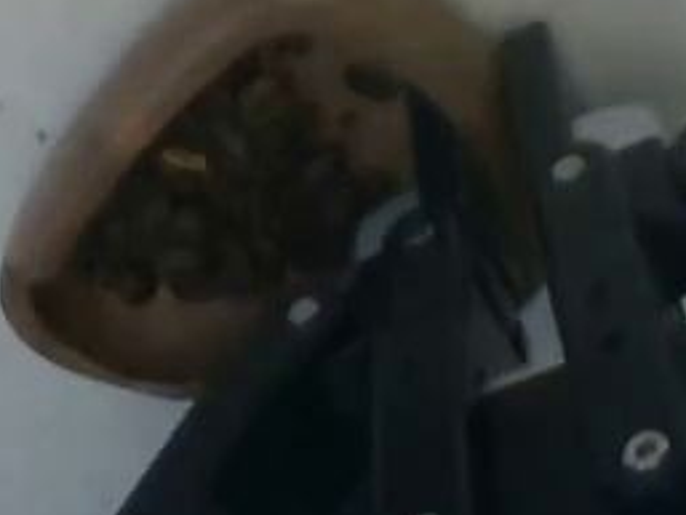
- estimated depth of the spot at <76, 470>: 33 cm
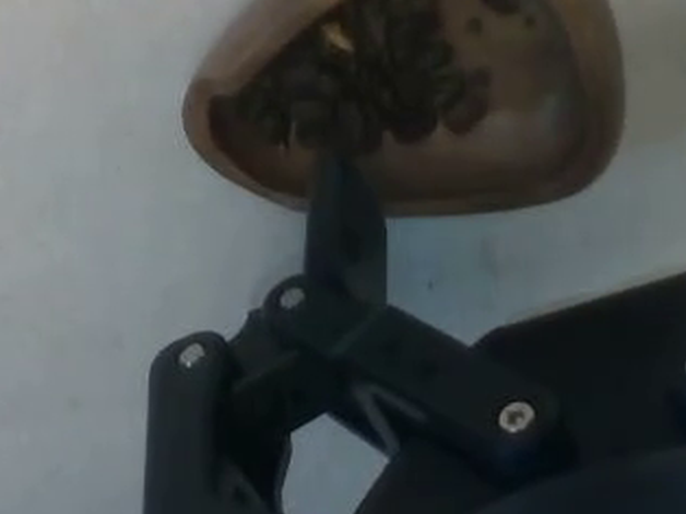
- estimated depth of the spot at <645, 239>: 33 cm
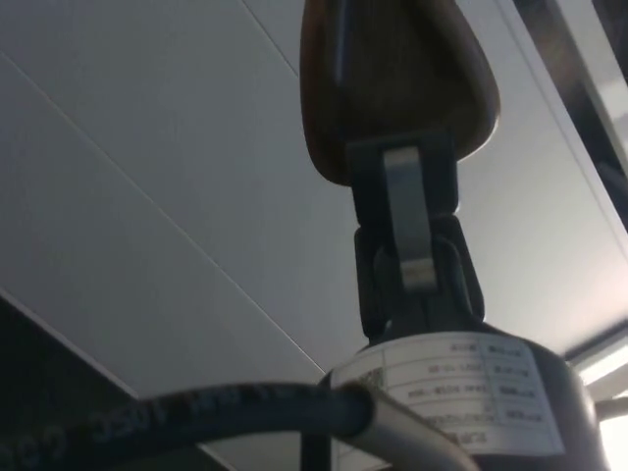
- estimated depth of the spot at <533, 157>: 126 cm
